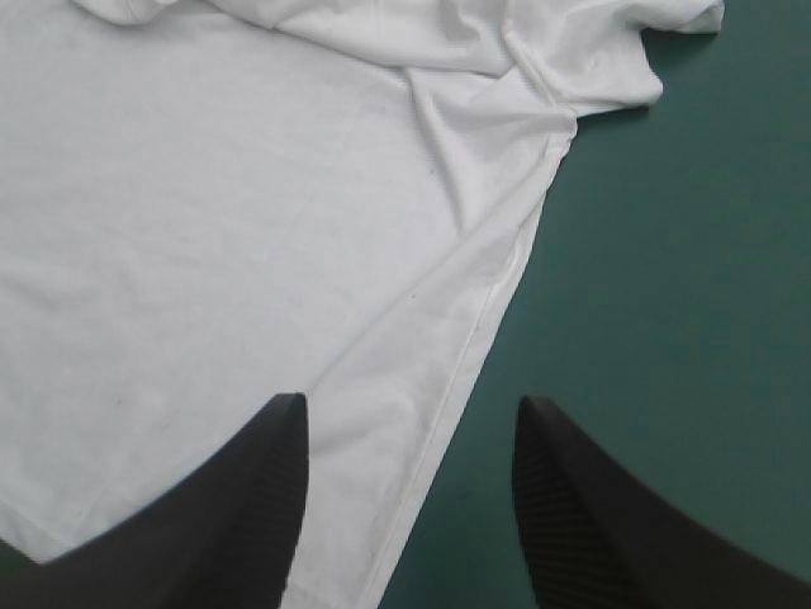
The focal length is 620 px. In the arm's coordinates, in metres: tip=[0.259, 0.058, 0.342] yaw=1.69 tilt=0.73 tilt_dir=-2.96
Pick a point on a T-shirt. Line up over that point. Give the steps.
T-shirt: at (191, 229)
Going straight down, the gripper lands at: (427, 489)
Gap right in the image ≈ -0.161 m
Gap up in the image ≈ 0.165 m
Image right, in the arm's axes = (cos(yaw), sin(yaw)) = (cos(1.69), sin(1.69)) = (-0.119, 0.993)
Image up, in the arm's axes = (-sin(yaw), cos(yaw)) = (-0.993, -0.119)
Move = gap right × image right + gap up × image up = -0.161 × (-0.119, 0.993) + 0.165 × (-0.993, -0.119) = (-0.145, -0.180) m
Goal = tip + move = (0.259, 0.058) + (-0.145, -0.180) = (0.114, -0.122) m
Length of the move = √((-0.145)² + (-0.180)²) = 0.231 m
Lined up to begin with (within 0.02 m)? 0.231 ≥ 0.02, so no
